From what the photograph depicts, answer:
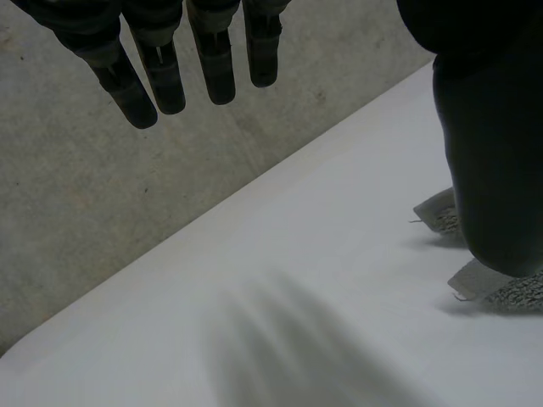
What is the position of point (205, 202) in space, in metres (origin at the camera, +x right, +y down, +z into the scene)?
(-0.134, -0.008, 0.672)

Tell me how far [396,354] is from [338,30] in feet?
2.372

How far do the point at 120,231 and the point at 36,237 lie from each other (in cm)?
13.2

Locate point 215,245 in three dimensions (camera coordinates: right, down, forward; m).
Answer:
(-0.082, 0.057, 0.486)

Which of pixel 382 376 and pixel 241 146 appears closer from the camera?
pixel 382 376

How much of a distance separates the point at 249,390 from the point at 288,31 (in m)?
0.673

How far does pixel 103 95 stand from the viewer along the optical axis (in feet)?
1.869

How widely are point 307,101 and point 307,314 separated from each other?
56.4 cm

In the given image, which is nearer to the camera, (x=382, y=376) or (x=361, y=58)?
(x=382, y=376)

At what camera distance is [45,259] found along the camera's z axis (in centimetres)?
57.4

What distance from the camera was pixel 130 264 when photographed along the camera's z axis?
0.626 meters

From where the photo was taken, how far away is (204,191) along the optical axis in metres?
0.668

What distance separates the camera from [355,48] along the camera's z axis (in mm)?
758

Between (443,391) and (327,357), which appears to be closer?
(443,391)

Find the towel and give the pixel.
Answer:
[440,213]

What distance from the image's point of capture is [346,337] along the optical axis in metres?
0.225

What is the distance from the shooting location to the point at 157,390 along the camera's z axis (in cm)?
27.6

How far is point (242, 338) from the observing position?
0.278 m
